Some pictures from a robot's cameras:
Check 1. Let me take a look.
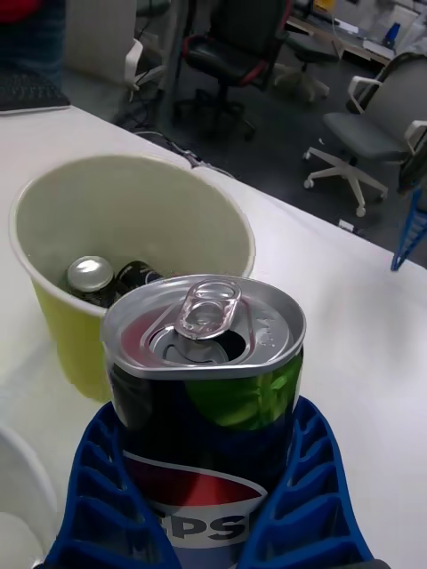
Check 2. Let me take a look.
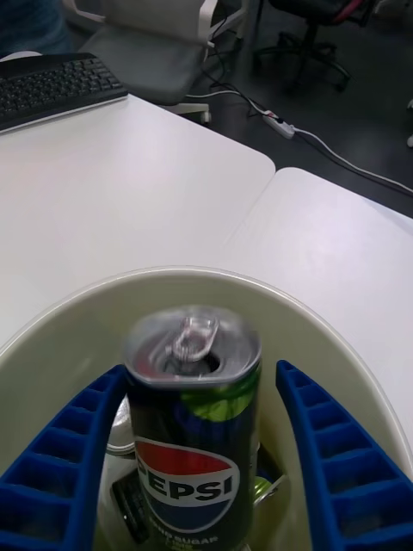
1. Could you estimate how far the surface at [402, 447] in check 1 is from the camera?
around 19.5 inches
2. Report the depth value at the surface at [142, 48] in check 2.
around 58.0 inches
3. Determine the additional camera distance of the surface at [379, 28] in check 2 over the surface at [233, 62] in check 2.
around 15.4 inches
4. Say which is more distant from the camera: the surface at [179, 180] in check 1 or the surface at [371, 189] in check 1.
the surface at [371, 189] in check 1
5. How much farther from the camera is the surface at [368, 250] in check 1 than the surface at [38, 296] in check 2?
13.7 inches
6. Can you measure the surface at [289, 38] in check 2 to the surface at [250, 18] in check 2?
around 20.6 inches
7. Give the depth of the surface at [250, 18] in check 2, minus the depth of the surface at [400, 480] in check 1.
83.4 inches
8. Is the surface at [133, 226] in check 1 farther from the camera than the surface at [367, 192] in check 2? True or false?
false
